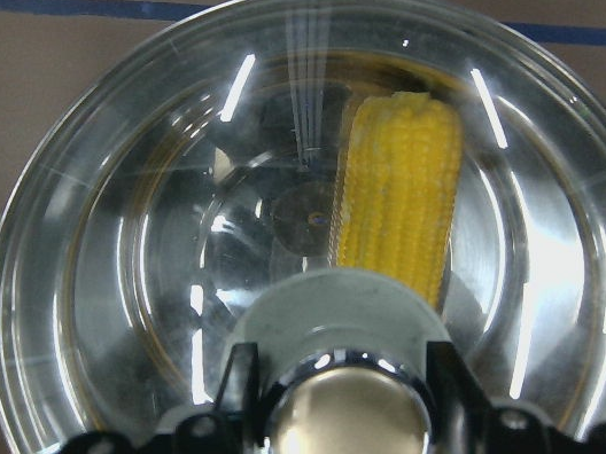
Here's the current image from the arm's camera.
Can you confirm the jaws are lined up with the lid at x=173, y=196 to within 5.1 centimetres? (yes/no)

no

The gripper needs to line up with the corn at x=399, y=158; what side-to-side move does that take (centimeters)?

right 2.9 centimetres

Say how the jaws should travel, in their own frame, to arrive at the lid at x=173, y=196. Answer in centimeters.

left 7.5 centimetres; up 4.1 centimetres; forward 10.3 centimetres

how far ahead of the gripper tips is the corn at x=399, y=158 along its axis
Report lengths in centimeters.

7.1 centimetres

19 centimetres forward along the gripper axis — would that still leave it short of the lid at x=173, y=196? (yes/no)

no

